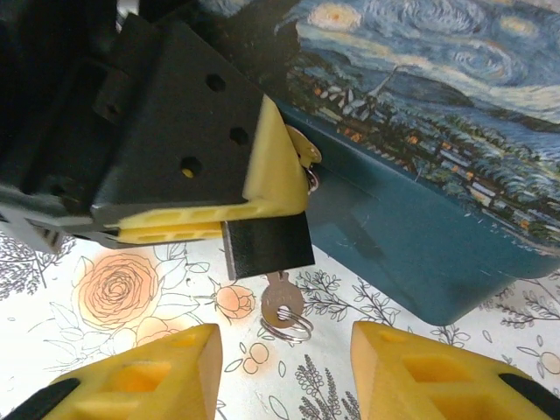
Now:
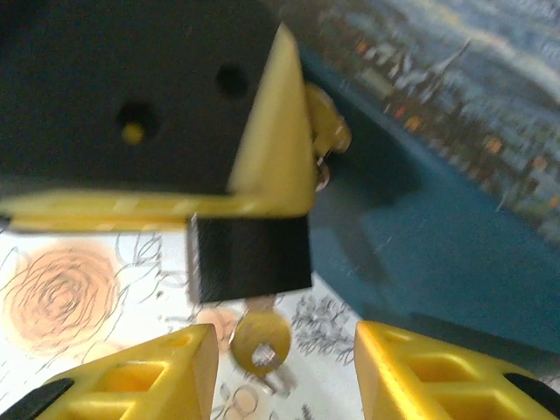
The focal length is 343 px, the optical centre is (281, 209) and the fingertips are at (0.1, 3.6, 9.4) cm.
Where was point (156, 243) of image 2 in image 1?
[181, 244]
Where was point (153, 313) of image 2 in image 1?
[184, 294]
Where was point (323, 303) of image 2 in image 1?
[316, 276]
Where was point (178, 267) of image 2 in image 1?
[199, 259]
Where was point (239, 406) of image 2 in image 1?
[254, 358]
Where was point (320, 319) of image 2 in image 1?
[315, 288]
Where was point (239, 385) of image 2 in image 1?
[253, 342]
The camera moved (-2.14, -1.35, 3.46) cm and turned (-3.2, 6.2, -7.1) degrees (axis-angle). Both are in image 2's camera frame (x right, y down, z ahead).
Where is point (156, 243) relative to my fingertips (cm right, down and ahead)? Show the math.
Same point in image 1: (181, 244)
Lens distortion: small
Corrected for the turn = (181, 244) rotated by (3.2, -6.2, 7.1) degrees = (137, 210)
Parallax in y = 210 − 243 = -33 px
Pixels from centre = 210 − 209 = 1 px
Depth = (focal length × move down − pixels from centre × move ahead) / parallax = (343 × (-1.35) − 1 × 3.46) / (-33) = (-463.05 − 3.46) / (-33) = -466.51 / (-33) = 14.1 cm
Right of the camera = (x − centre x) × depth / focal length = (156 − 281) × 14.1 / 343 = -5.1 cm
Down from the camera = (y − centre y) × depth / focal length = (243 − 209) × 14.1 / 343 = 1.4 cm
Offset = (right, down, depth) − fingertips = (-5.1, 1.4, 14.1) − (0.1, 3.6, 9.4) = (-5.2, -2.2, 4.7) cm
Between the fingers? no
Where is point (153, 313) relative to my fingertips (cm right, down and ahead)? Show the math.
Same point in image 1: (184, 294)
Lens distortion: small
Corrected for the turn = (184, 294) rotated by (3.2, -6.2, 7.1) degrees = (135, 262)
Parallax in y = 262 − 313 = -51 px
Pixels from centre = 262 − 209 = 53 px
Depth = (focal length × move down − pixels from centre × move ahead) / parallax = (343 × (-1.35) − 53 × 3.46) / (-51) = (-463.05 − 183.38) / (-51) = -646.43 / (-51) = 12.7 cm
Right of the camera = (x − centre x) × depth / focal length = (153 − 281) × 12.7 / 343 = -4.7 cm
Down from the camera = (y − centre y) × depth / focal length = (313 − 209) × 12.7 / 343 = 3.9 cm
Offset = (right, down, depth) − fingertips = (-4.7, 3.9, 12.7) − (0.1, 3.6, 9.4) = (-4.8, 0.3, 3.3) cm
Between the fingers? no
